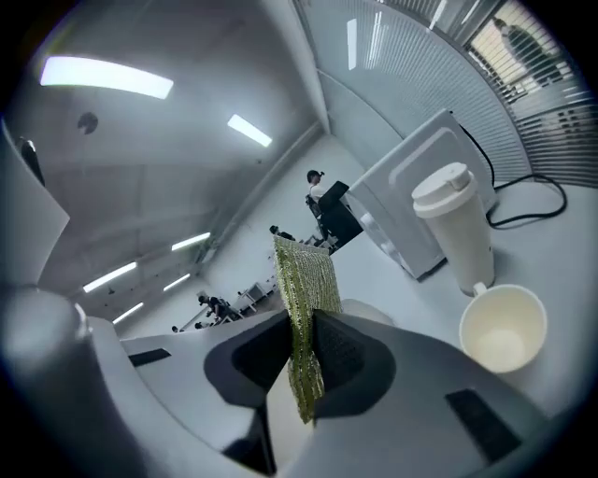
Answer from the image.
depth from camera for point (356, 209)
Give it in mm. Estimated at 318 millimeters.
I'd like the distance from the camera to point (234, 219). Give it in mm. 4367 millimeters or so.
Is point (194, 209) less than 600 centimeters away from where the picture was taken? Yep
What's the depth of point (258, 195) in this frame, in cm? That's 427.8 centimeters.
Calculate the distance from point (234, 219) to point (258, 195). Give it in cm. About 111.1 centimeters.
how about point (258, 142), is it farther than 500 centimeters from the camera Nope
